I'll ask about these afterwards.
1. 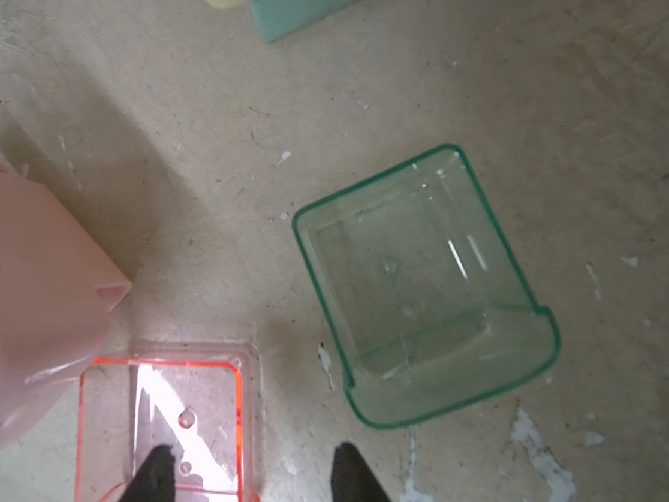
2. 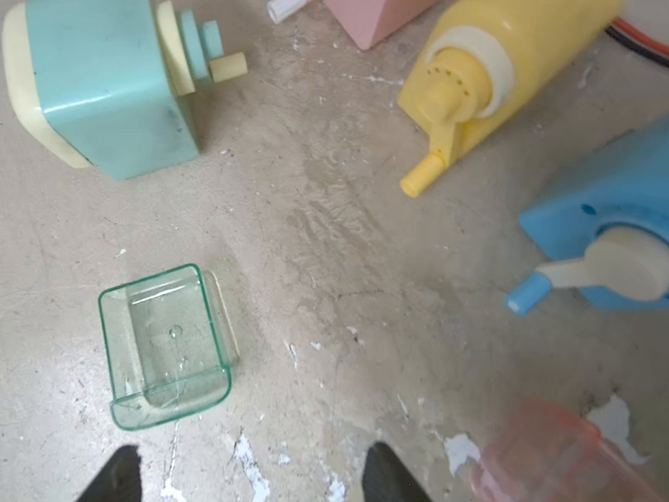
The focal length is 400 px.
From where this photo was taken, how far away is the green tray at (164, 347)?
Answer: 0.201m
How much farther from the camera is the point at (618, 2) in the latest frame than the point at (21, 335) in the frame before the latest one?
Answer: 0.098m
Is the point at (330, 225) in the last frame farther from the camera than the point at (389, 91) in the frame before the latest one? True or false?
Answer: True
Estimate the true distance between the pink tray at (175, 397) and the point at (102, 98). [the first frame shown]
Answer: 0.110m
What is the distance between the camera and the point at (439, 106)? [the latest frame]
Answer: 0.168m
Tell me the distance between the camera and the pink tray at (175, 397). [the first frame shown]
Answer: 0.141m
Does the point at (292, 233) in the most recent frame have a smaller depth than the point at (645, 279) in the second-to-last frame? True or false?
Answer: False
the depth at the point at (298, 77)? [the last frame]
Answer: 0.232m
